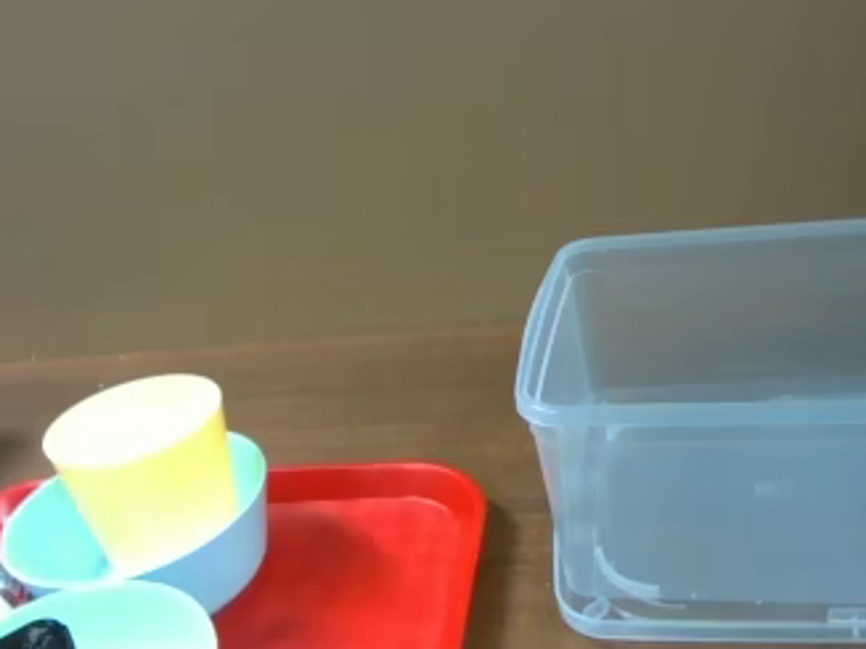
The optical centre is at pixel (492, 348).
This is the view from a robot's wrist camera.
- Give the cup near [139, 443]'s coordinates in the camera frame, in centimetres, with axes x right, y down, z forward.
= (-14.5, 3.9, 35.3)
